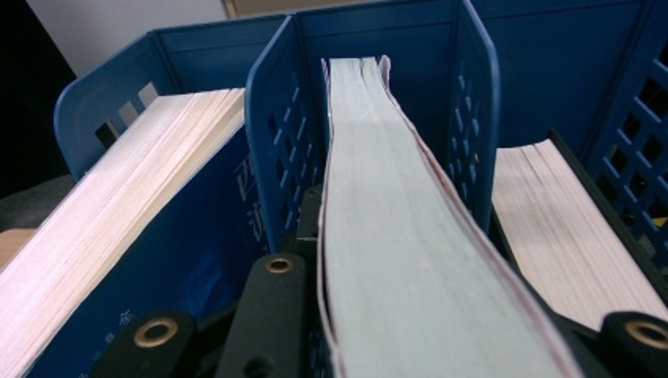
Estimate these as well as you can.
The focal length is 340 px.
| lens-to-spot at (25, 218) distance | 147.4 centimetres. |
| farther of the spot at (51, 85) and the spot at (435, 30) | The spot at (51, 85). |
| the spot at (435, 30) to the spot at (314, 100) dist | 7.4 centimetres. |
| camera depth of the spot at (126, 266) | 10.9 centimetres. |
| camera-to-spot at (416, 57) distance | 17.9 centimetres. |
